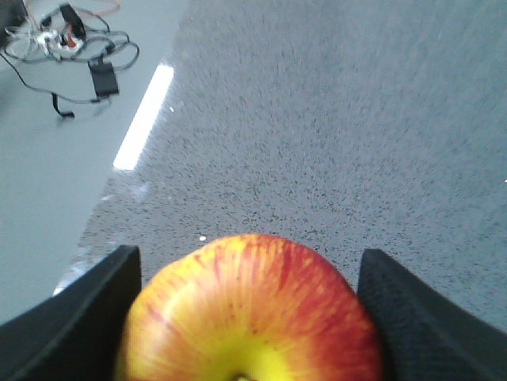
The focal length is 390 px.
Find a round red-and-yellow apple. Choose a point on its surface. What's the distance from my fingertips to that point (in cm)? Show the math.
Where the fingertips would meet: pixel (252, 276), depth ≈ 12.0 cm
Round red-and-yellow apple: pixel (252, 307), depth ≈ 9.1 cm
Ahead = object depth - fingertip depth = 9.1 - 12.0 = -2.9 cm
Right of the fingertips ≈ 0.0 cm
Down from the fingertips ≈ 0.0 cm
Distance = √(ahead² + right² + down²) = √((-2.9)² + 0.0² + 0.0²) = 2.9 cm
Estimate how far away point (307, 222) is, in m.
0.45
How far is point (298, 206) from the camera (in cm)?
46.5
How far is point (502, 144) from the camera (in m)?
0.55
